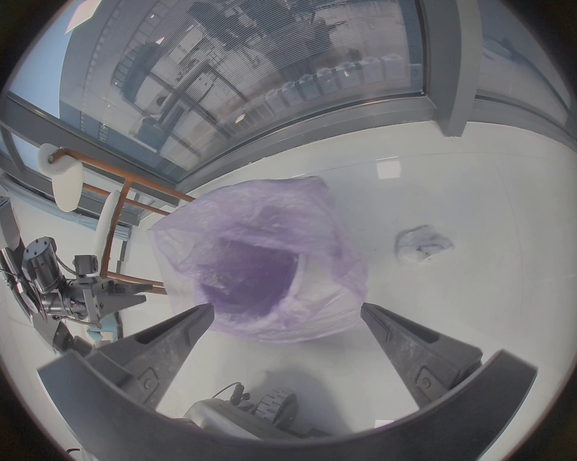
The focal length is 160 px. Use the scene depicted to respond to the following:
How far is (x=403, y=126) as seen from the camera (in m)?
0.362

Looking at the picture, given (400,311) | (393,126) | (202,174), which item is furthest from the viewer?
(202,174)

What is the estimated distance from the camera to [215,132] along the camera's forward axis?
1.929 ft

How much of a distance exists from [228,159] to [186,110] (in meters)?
0.288

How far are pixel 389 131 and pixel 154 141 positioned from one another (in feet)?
3.455

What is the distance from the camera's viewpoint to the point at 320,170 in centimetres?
46.8

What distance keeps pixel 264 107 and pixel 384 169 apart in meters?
0.468

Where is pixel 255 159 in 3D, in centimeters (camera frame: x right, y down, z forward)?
(-13.6, -30.9, 62.2)

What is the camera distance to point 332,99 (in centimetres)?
41.9

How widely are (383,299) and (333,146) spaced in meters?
0.475

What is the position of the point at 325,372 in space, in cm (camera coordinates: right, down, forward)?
(9.3, 34.7, 29.7)

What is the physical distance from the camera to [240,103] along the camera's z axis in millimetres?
455

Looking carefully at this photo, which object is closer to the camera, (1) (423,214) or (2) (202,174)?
(1) (423,214)

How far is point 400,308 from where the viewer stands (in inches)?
10.65

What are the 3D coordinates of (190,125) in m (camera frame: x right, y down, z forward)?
(-0.430, -0.469, 0.536)

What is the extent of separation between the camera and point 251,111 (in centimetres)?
49.2

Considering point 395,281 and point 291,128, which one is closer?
point 395,281

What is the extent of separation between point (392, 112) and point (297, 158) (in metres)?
0.355

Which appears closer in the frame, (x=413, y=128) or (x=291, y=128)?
(x=413, y=128)

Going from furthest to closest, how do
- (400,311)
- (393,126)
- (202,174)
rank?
(202,174)
(393,126)
(400,311)

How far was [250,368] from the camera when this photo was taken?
1.289ft

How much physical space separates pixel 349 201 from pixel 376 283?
0.219m

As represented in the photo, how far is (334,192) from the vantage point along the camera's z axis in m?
0.426
